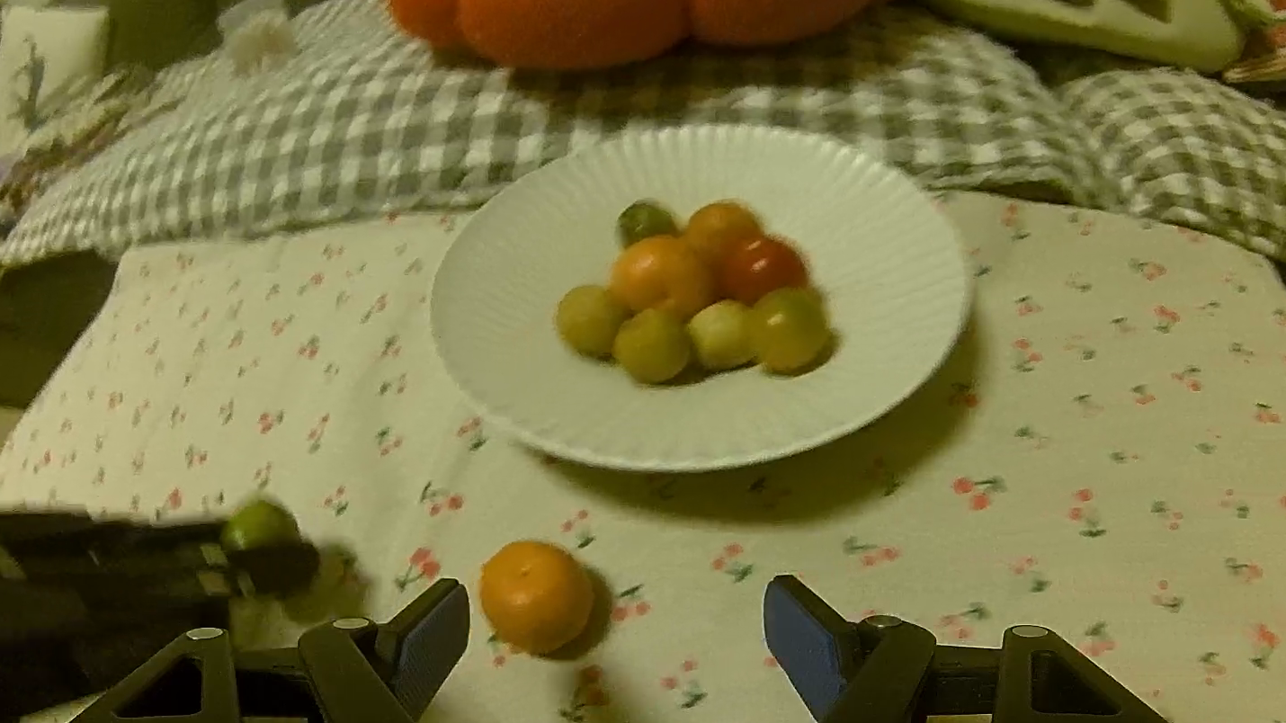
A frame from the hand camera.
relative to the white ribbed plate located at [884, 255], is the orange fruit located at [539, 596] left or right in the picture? left
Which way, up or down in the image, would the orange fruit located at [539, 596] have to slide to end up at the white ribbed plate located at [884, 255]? up
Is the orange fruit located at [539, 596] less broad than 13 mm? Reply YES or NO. NO.
